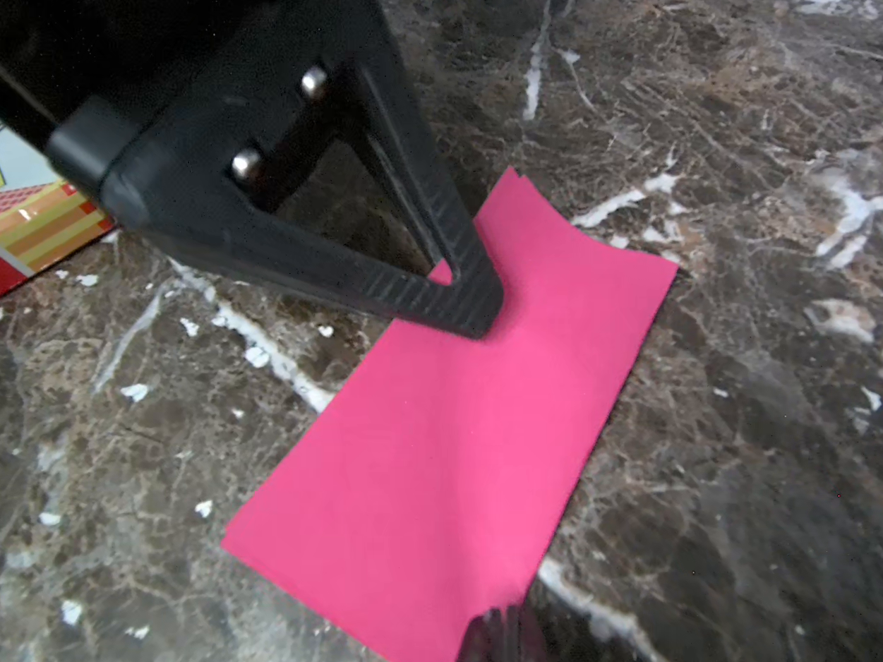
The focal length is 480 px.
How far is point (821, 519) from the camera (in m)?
0.107
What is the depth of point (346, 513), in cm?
11.5
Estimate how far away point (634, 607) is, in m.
0.102
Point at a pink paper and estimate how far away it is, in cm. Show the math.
Location: (397, 524)
Opposite edges: (329, 619), (620, 250)
Size in pixels = √((620 - 329)² + (619 - 250)²) = 470 px
Actual size ≈ 12.1 cm
Depth = focal length × actual size / size in pixels = 480 × 12.1 / 470 = 12.4 cm
